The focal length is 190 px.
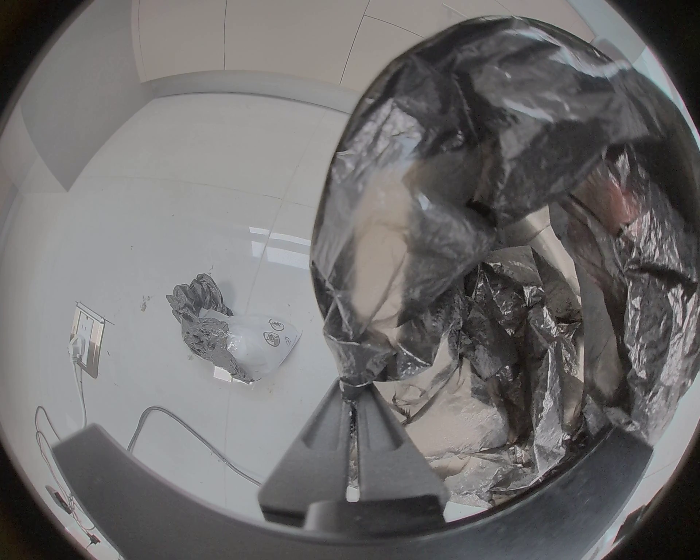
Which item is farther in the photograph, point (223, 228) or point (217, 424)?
point (223, 228)

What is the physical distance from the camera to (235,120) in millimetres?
387

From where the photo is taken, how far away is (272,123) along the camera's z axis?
0.42 m

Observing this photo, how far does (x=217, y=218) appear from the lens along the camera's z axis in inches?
11.76

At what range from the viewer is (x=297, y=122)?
17.49 inches

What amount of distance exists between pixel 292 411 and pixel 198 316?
19.2 cm

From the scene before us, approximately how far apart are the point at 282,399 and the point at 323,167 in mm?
479

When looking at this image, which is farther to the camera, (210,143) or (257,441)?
(210,143)

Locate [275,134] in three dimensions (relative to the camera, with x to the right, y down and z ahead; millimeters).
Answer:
(-197, -389, 406)

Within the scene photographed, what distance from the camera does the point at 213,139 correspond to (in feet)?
1.14

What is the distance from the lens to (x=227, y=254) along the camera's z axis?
0.944ft

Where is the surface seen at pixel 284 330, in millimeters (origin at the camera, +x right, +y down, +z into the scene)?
(-89, 70, 248)

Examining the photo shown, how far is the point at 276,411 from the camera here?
23.7 cm

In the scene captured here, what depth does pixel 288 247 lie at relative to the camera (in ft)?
1.06

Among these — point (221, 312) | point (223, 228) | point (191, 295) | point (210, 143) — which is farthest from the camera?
point (210, 143)

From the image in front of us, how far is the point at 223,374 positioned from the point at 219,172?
400 mm

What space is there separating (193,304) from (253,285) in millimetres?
101

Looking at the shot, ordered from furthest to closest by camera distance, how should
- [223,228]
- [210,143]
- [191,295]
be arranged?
[210,143]
[223,228]
[191,295]

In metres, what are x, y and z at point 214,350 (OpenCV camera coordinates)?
(-0.153, 0.079, 0.178)

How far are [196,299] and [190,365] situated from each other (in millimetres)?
112

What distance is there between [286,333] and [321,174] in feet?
1.16

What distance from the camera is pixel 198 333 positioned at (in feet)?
0.55

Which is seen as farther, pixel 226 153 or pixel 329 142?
pixel 329 142
